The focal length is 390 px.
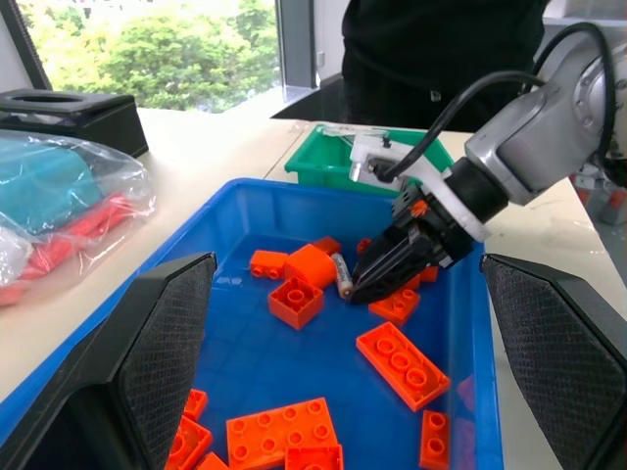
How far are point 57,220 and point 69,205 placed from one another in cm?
2.2

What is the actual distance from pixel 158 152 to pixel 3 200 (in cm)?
31.1

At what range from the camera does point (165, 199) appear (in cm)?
48.7

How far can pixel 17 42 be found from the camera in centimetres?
70.6

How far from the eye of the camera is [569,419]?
0.07 metres

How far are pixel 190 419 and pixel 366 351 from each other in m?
0.11

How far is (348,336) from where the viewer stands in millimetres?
274

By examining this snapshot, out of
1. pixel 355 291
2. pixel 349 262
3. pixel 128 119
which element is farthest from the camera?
pixel 128 119

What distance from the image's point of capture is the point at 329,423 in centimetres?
21.3

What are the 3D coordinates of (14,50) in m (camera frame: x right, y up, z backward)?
(-0.561, 0.348, -0.712)

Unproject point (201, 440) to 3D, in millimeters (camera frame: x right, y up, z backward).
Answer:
(-62, -110, -207)

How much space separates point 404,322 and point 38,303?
308mm

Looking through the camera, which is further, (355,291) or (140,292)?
(355,291)

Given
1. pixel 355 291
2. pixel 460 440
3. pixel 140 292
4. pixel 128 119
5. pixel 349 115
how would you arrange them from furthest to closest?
pixel 349 115 > pixel 128 119 > pixel 355 291 > pixel 460 440 > pixel 140 292

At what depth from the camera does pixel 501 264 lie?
0.311ft

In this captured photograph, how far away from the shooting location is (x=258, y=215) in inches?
14.94

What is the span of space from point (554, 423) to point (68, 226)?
1.367 ft

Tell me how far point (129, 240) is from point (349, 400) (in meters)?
0.29

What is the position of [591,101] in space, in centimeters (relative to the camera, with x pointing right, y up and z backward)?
(15.0, 7.4, -20.9)

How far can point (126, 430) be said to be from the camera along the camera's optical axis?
0.197 ft

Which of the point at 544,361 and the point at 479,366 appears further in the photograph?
the point at 479,366

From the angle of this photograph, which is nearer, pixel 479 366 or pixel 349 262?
pixel 479 366

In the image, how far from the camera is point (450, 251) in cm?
26.5
